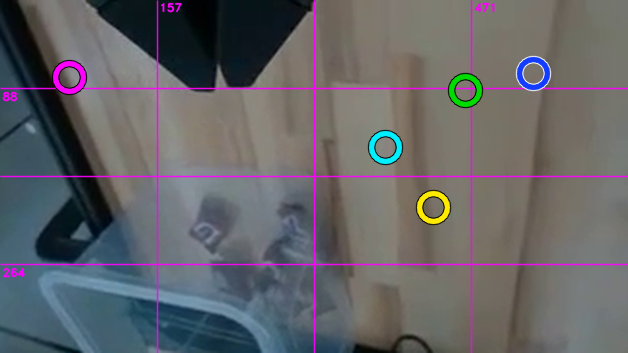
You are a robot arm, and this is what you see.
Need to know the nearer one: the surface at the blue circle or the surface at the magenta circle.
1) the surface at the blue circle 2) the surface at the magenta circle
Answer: 1
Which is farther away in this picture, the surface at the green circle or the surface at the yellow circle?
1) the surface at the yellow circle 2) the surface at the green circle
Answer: 1
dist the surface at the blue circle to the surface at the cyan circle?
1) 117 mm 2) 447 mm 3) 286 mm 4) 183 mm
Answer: 1
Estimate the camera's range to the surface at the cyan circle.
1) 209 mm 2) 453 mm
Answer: 2
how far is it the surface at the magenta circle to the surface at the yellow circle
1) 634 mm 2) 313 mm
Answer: 2
